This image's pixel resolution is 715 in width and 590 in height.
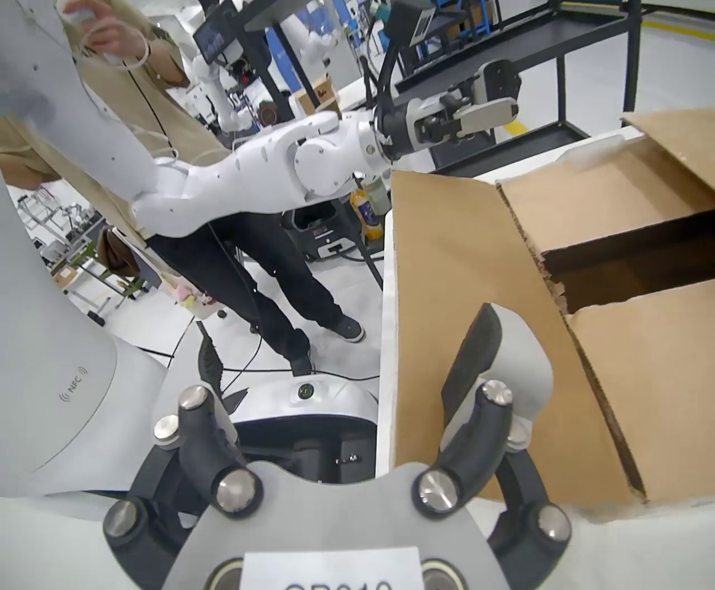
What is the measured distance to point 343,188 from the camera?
1.283ft

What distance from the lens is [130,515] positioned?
0.058 metres

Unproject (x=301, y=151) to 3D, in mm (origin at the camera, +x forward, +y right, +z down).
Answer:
(355, -64, -184)

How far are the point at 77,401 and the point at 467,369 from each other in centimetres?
39.6

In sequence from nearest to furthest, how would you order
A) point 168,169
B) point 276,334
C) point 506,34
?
point 168,169, point 506,34, point 276,334

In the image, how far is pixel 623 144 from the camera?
0.249 m

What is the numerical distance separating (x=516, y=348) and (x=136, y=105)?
0.810m

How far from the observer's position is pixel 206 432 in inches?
2.75

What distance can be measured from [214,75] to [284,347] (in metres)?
1.205

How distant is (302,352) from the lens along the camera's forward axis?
1.053 m

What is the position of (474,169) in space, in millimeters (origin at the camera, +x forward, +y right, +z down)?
(935, 446, -427)

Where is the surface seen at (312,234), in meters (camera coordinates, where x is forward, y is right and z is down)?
(1.309, -0.180, -0.263)

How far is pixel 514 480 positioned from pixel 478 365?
1.26 inches

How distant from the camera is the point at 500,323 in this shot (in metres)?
0.087

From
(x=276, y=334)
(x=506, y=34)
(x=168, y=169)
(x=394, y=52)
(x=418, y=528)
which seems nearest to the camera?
(x=418, y=528)

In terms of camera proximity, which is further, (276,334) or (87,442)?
(276,334)

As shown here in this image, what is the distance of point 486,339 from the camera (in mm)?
88

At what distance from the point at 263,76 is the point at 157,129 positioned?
0.268m

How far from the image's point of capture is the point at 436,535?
49mm

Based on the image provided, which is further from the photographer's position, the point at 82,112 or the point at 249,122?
the point at 249,122

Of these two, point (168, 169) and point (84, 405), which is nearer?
point (84, 405)

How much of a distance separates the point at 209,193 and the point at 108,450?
1.208ft

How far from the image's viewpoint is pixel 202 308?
4.117ft
